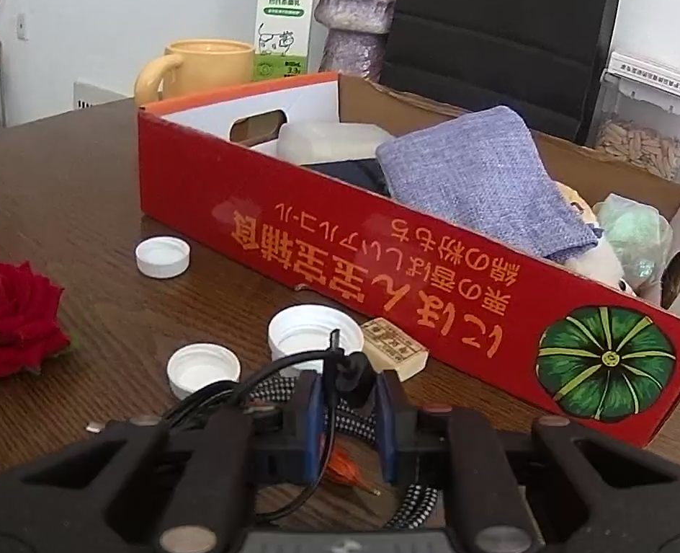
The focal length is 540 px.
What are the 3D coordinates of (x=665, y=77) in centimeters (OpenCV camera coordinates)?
(31.0, -18.7, 41.6)

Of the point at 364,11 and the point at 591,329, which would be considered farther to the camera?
the point at 364,11

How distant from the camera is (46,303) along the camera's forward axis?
20.7 centimetres

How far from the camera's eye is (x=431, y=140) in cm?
33.3

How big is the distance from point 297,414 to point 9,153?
44.1cm

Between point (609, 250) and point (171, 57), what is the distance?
418 millimetres

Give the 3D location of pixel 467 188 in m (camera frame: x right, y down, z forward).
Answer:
(0.071, -0.048, 0.288)

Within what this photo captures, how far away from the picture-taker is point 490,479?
0.231ft

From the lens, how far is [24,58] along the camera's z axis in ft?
4.552

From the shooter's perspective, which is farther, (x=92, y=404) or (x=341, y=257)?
(x=341, y=257)

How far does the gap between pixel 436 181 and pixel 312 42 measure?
54.0 centimetres

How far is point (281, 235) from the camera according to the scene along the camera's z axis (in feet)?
0.891

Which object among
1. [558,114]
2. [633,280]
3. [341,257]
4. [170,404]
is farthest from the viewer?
[558,114]

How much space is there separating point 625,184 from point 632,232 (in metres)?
0.088

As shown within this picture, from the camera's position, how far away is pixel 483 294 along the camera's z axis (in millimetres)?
221

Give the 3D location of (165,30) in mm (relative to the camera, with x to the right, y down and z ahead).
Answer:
(-367, -508, 991)

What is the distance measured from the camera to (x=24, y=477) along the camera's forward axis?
6.4cm

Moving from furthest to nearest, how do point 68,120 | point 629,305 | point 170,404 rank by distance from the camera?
point 68,120 > point 170,404 > point 629,305

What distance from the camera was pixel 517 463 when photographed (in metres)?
0.083

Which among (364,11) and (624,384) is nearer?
(624,384)

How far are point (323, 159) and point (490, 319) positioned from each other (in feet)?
0.631

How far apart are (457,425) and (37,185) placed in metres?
0.379

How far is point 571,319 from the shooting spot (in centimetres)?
20.3
